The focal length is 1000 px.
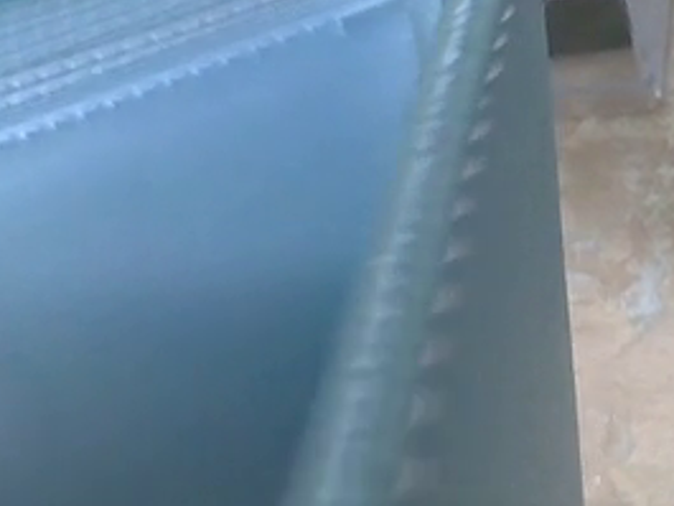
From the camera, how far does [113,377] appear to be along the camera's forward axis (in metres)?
0.083

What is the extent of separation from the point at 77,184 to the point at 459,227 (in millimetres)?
29

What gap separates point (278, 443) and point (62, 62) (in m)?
0.039

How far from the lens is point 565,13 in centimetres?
31.9

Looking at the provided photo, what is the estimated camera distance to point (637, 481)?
29.5cm

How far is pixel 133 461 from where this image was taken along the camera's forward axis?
8.7 cm

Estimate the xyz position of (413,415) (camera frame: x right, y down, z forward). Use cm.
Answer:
(0.5, 1.0, 6.2)

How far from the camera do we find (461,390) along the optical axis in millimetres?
70

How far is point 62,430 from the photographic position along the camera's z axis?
84 mm

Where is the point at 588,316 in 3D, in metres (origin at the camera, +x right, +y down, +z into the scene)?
(0.078, 0.020, 0.319)

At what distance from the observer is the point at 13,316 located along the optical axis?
7.9 centimetres

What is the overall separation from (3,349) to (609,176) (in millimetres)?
279

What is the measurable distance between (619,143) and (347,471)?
0.294 m

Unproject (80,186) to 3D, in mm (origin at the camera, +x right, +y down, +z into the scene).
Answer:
(-20, -5, 76)

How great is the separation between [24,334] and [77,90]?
0.020 metres

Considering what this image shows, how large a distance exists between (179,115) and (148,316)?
17 millimetres

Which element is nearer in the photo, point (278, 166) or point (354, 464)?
point (354, 464)

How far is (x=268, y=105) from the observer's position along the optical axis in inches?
3.15

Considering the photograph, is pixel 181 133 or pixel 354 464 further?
pixel 181 133

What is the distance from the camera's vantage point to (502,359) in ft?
0.264
